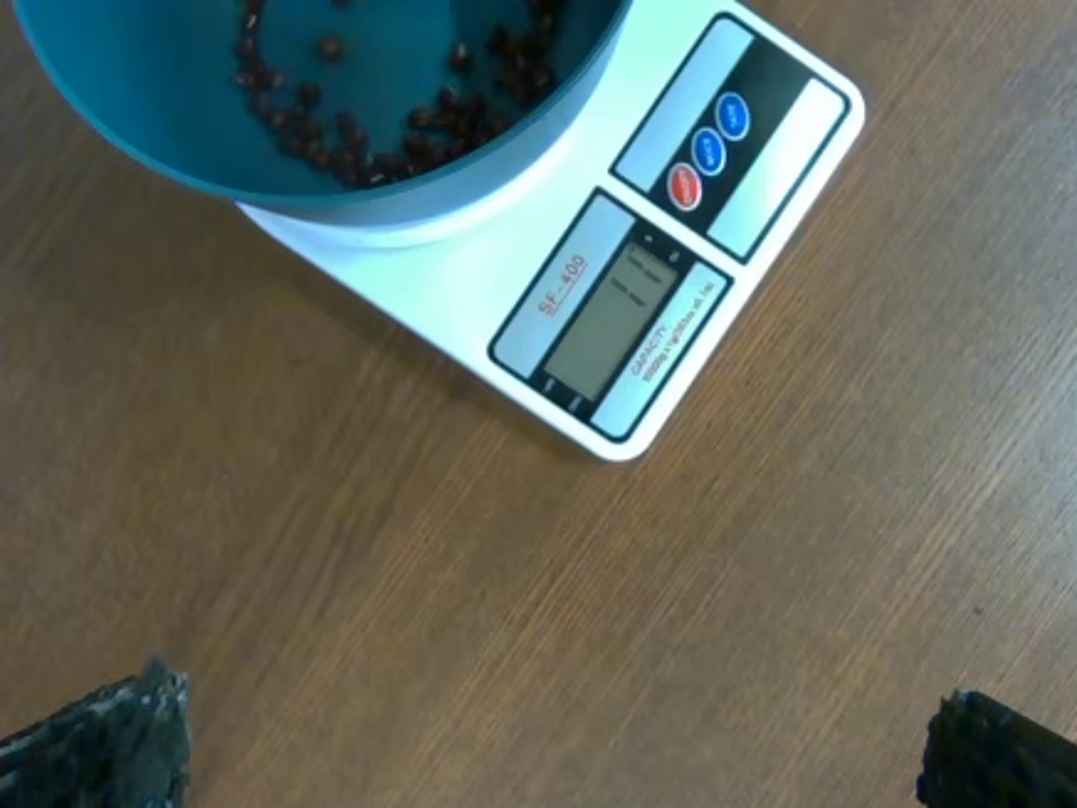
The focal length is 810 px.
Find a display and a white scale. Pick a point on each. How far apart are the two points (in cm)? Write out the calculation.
Display: pixel (626, 300), depth ≈ 26.9 cm
White scale: pixel (576, 285), depth ≈ 26.8 cm
Offset across the image ≈ 1.7 cm
Depth offset = 26.9 - 26.8 = 0.1 cm
Distance = √(offset across the image² + depth offset²) = √(1.7² + 0.1²) = 1.7 cm
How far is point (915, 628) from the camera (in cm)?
27.1
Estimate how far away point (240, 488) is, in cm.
29.3
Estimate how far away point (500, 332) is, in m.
0.268
